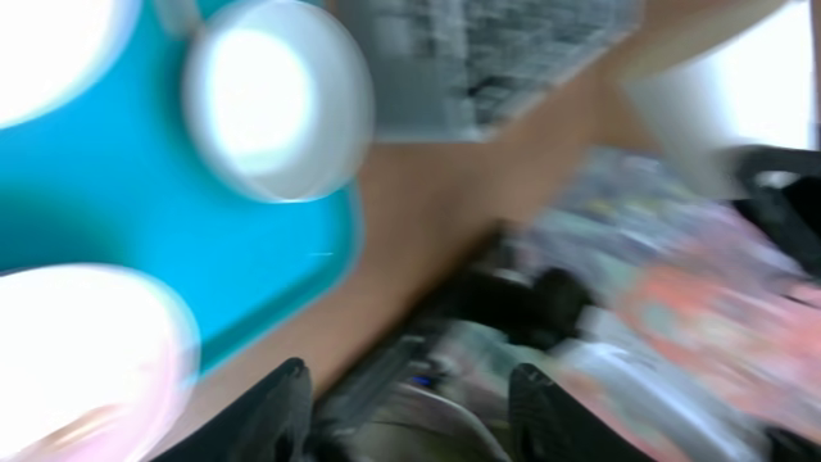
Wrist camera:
Is the teal tray at 116,199 found to the left or right of the white dish at 277,103 in this wrist-cam image?
Left
Does the gripper undershoot the teal tray at 116,199 with its fingertips when it advances 60mm in its pointing direction? (Y/N)
Y
On screen, is the teal tray at 116,199 positioned down or up compared with the white dish at 277,103?
Down
